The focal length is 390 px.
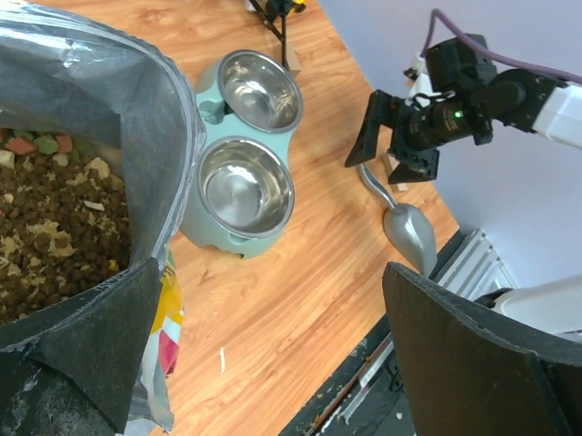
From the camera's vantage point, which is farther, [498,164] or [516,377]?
[498,164]

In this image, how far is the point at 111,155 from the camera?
318mm

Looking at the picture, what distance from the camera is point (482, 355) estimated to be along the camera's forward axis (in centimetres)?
8.1

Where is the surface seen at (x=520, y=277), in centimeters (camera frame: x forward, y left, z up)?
(82.5, -47.3, -12.3)

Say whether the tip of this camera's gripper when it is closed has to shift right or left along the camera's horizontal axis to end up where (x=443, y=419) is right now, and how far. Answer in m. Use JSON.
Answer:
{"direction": "right", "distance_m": 0.046}

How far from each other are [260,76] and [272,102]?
40 mm

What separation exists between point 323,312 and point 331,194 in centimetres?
18.8

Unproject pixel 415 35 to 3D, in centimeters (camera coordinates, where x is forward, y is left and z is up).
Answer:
(73.7, -22.9, 33.8)

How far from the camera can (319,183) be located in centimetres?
62.1

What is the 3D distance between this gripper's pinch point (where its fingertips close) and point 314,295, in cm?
41.3

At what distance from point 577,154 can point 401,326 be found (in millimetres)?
700

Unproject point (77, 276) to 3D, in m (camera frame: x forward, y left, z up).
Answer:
(0.263, 0.147, -0.041)

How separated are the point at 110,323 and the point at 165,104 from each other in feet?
0.397

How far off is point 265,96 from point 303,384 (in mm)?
410

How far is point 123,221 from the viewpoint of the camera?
313 millimetres

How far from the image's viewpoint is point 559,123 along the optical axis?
1.356 feet

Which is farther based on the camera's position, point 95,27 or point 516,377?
point 95,27

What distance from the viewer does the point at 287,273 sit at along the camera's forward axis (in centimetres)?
53.7

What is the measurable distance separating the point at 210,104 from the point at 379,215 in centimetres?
34.0

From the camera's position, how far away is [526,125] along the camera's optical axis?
43.3cm

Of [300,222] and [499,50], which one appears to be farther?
[499,50]

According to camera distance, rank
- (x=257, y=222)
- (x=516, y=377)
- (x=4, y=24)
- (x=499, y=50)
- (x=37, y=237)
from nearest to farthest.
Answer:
(x=516, y=377) < (x=4, y=24) < (x=37, y=237) < (x=257, y=222) < (x=499, y=50)

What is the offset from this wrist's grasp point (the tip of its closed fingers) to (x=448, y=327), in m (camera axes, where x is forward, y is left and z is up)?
(-0.053, -0.046, -0.008)

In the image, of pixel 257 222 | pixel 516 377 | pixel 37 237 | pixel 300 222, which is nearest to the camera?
pixel 516 377

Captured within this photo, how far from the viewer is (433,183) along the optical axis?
85.5cm

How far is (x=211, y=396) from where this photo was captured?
16.98 inches

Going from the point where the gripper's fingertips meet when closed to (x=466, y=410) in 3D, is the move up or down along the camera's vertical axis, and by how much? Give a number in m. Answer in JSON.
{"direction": "down", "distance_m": 0.023}
